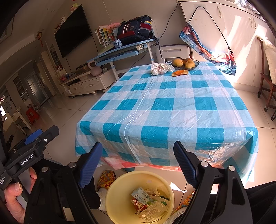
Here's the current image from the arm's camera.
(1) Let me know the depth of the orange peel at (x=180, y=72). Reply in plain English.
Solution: Along the camera's viewing axis, the orange peel at (x=180, y=72) is 37.8 cm out.
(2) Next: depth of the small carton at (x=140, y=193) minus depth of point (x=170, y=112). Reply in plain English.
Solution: The difference in camera distance, the small carton at (x=140, y=193) minus point (x=170, y=112), is 11.9 cm.
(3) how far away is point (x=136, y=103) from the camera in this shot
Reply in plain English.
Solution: The camera sees point (x=136, y=103) at a depth of 30.7 cm.
